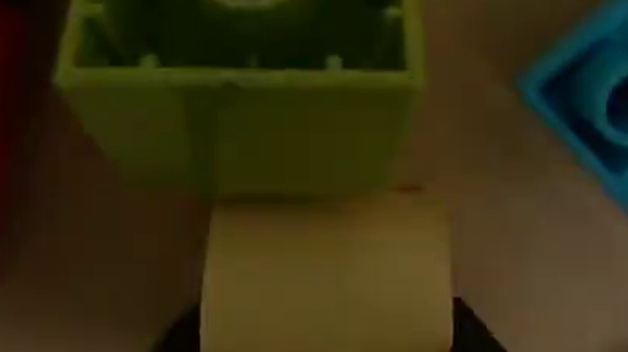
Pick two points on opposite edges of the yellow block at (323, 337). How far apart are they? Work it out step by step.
Real size ~ 3.0 cm
Edges: (200, 337), (452, 337)
Size in the image = 452 - 200 = 252 px
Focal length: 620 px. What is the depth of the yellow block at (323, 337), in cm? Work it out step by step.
Depth = focal length * real size / size in the image = 620 * 3.0 / 252 = 7.4 cm
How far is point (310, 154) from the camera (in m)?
0.062
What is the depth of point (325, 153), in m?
0.062
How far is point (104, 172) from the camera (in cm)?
8.8
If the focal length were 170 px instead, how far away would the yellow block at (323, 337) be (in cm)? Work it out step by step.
Depth = focal length * real size / size in the image = 170 * 3.0 / 252 = 2.0 cm
